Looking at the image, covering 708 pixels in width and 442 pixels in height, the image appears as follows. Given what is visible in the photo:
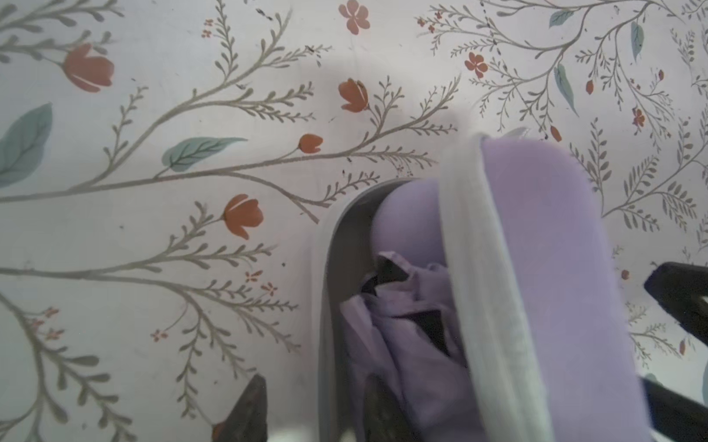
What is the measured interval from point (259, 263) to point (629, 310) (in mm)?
209

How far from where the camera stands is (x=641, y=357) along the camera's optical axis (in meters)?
0.182

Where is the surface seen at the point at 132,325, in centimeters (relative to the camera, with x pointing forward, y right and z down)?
(9.0, -7.5, 3.3)

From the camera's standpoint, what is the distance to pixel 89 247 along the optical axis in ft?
0.292

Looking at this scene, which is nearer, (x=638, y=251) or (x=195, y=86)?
(x=195, y=86)

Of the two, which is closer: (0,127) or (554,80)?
(0,127)

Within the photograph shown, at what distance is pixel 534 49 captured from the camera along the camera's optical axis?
0.623 ft

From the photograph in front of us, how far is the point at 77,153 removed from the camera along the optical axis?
0.091m

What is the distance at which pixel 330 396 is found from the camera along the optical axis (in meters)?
0.107

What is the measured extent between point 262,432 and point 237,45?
0.135m

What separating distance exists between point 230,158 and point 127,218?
1.64 inches

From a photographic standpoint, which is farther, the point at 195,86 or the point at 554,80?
the point at 554,80

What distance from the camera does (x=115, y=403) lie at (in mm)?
85

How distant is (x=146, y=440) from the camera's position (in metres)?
0.086

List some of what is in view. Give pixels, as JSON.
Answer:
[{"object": "lilac umbrella", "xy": [405, 329]}]

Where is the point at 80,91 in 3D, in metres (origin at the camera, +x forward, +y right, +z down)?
(0.094, -0.098, -0.044)

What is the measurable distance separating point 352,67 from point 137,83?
90mm

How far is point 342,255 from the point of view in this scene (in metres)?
0.122
